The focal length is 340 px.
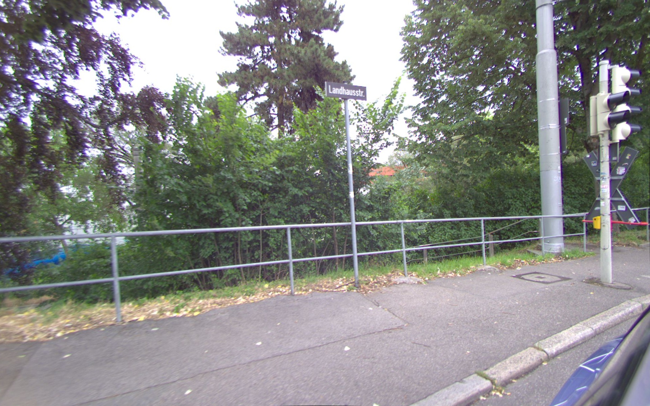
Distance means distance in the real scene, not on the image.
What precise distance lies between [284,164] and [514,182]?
9.27m

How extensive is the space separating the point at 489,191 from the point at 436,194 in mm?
1819

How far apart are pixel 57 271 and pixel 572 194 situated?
578 inches

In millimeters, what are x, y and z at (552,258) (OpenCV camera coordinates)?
(5027, 1243, 7295)

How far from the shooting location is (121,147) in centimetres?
2851

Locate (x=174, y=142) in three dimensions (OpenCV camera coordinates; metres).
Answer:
(-2.91, -1.08, 6.71)

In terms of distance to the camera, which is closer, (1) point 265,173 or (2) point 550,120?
(1) point 265,173

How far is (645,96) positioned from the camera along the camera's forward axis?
9415 millimetres

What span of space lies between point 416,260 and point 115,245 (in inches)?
396

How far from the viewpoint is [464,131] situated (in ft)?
36.9

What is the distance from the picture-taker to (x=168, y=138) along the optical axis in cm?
646

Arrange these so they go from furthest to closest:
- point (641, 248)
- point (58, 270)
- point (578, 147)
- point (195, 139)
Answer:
point (578, 147) > point (641, 248) > point (58, 270) > point (195, 139)

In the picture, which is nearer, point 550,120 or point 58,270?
point 58,270

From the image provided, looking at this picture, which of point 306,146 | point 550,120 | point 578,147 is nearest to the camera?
point 306,146

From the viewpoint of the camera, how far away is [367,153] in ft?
21.8

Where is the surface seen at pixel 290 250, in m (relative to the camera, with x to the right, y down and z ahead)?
(-0.69, 1.15, 7.78)

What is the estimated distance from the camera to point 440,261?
12501mm

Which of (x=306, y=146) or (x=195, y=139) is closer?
(x=195, y=139)

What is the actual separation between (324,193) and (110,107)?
655 centimetres

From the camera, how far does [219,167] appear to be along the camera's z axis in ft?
18.3

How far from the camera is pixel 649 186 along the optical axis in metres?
12.1

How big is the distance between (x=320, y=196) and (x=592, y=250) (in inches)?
267

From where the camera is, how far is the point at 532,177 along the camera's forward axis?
1198 cm
